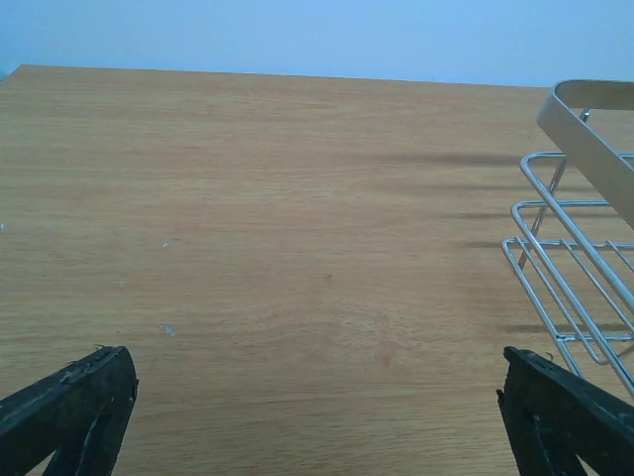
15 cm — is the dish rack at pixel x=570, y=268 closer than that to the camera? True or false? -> false
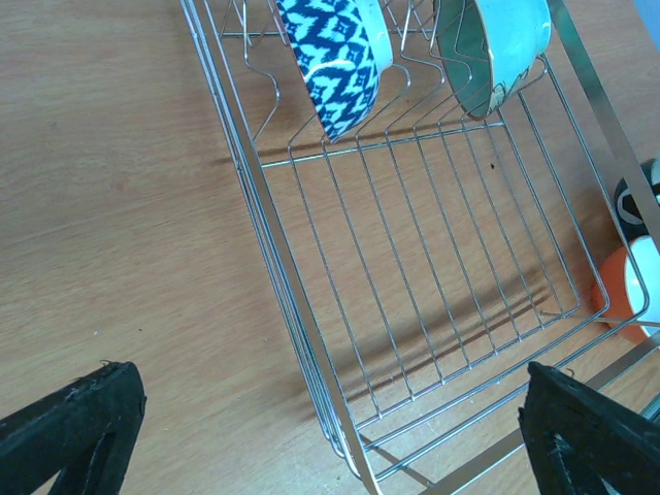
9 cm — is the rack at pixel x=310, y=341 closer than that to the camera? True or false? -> false
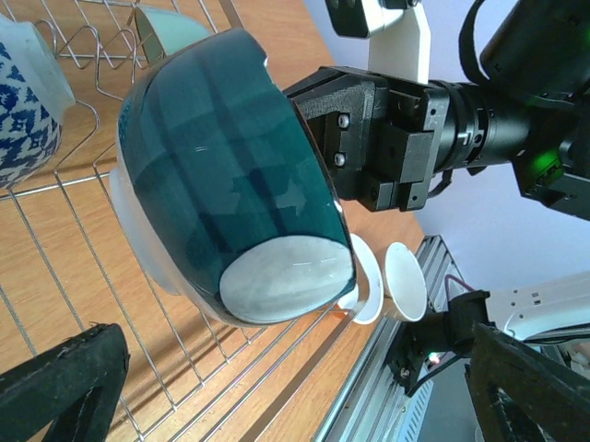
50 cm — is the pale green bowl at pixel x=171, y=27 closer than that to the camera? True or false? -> true
